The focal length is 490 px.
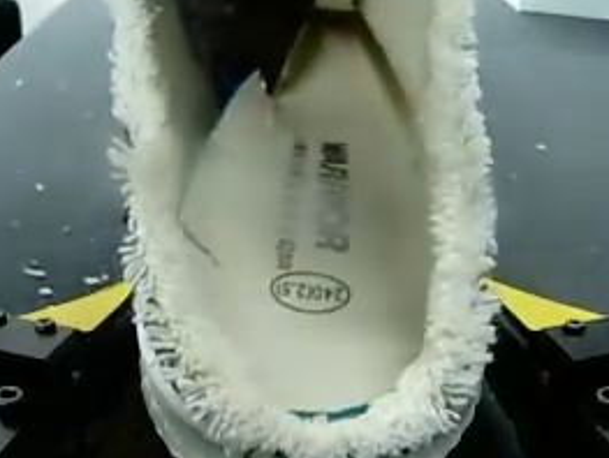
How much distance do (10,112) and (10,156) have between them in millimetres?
41

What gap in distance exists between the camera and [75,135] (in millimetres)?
191

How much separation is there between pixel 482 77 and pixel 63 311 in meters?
0.233

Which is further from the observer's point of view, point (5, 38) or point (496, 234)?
point (5, 38)

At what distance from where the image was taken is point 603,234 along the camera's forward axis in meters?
0.154

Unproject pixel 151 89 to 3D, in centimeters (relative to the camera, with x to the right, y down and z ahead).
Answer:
(-3.2, -2.9, 9.7)

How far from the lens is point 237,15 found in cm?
15.5

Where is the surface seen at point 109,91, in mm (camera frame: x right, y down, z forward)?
(-95, -64, 219)

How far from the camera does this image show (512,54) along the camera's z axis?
27.0 centimetres

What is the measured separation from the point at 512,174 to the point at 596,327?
0.114 metres

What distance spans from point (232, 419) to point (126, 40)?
3.17 inches

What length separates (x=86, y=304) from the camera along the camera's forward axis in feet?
0.329

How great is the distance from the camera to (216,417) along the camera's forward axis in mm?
70

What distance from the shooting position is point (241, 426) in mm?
69

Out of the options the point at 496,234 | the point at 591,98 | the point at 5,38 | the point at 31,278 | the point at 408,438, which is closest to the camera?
the point at 408,438

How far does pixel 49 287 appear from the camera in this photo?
0.131 metres

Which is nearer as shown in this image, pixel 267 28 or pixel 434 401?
pixel 434 401

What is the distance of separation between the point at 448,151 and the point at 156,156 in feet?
0.187

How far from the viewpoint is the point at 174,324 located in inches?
2.97

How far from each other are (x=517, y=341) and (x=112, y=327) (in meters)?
0.080

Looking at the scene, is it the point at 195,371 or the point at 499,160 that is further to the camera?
the point at 499,160

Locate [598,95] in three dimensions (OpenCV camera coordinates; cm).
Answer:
(16.7, -6.7, 23.4)

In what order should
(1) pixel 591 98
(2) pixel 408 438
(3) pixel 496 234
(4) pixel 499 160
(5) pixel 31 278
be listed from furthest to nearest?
1. (1) pixel 591 98
2. (4) pixel 499 160
3. (3) pixel 496 234
4. (5) pixel 31 278
5. (2) pixel 408 438
